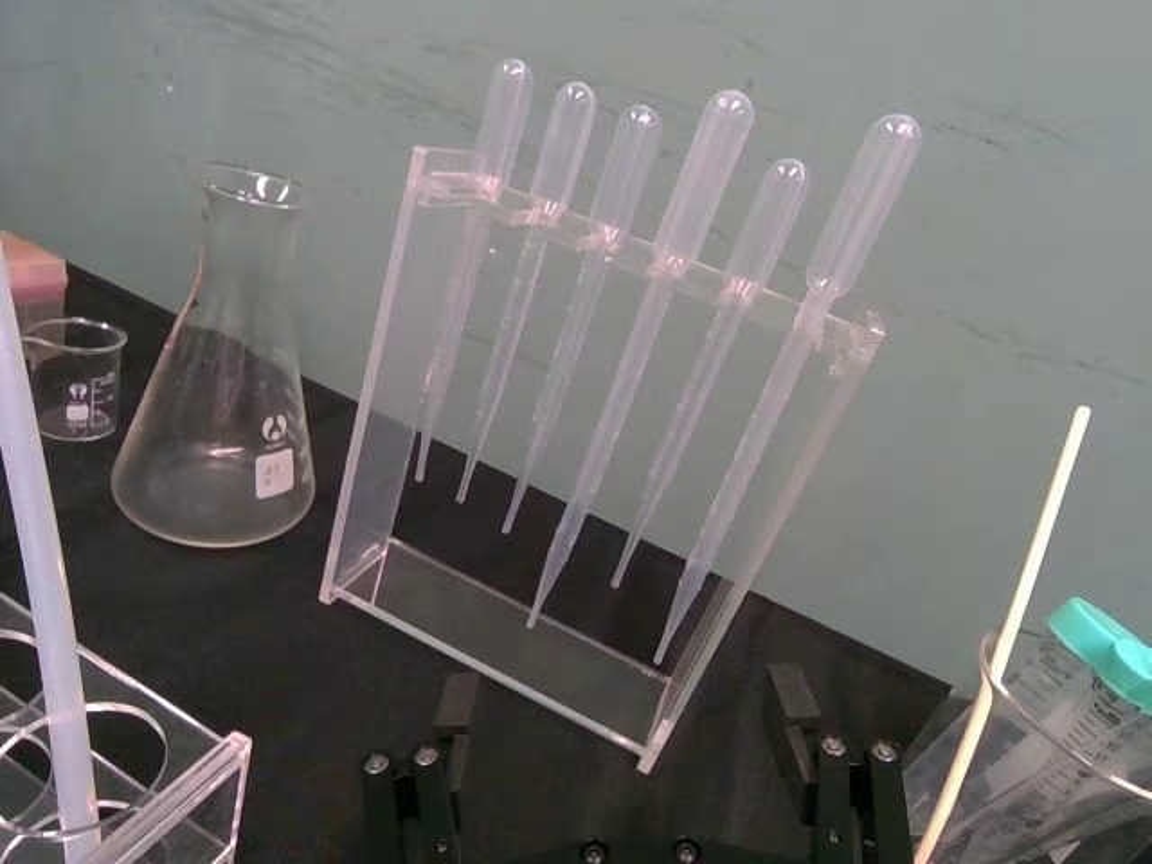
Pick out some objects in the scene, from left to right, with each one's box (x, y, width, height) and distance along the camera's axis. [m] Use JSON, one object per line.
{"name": "pink box", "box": [0, 232, 67, 97], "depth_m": 0.371}
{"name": "small glass beaker", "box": [22, 317, 106, 124], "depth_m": 0.328}
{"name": "glass erlenmeyer flask", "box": [112, 166, 203, 381], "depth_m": 0.294}
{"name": "clear acrylic pipette rack", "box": [320, 70, 564, 702], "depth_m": 0.290}
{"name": "plastic transfer pipette", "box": [416, 59, 117, 423], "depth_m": 0.225}
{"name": "plastic transfer pipette", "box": [457, 81, 139, 421], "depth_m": 0.219}
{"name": "plastic transfer pipette", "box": [502, 104, 159, 429], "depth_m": 0.211}
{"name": "plastic transfer pipette", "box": [527, 90, 227, 536], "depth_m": 0.198}
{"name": "plastic transfer pipette", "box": [612, 158, 194, 429], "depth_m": 0.202}
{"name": "plastic transfer pipette", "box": [653, 115, 267, 549], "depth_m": 0.198}
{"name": "small glass beaker", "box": [909, 634, 243, 230], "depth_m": 0.215}

